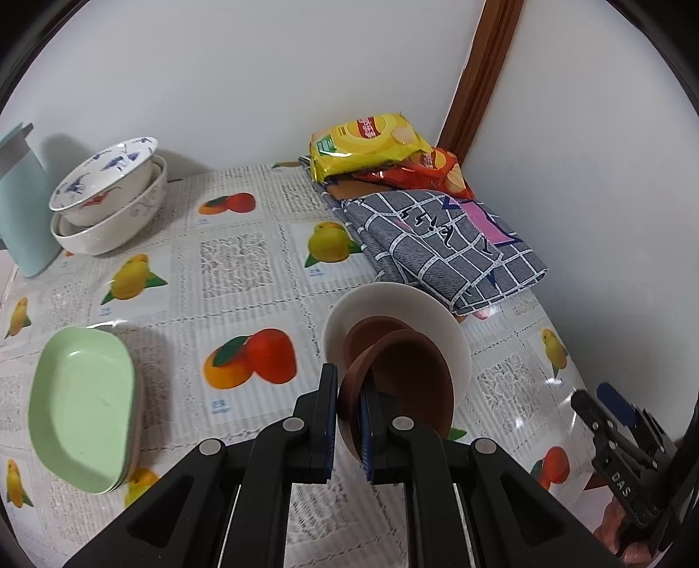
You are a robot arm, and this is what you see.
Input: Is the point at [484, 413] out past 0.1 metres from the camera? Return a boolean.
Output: true
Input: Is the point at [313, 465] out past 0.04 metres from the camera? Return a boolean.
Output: true
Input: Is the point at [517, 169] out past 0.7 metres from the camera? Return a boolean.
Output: false
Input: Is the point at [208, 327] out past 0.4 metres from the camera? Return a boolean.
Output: false
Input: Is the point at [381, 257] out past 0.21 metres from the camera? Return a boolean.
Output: true
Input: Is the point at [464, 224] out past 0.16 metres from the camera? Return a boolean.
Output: true
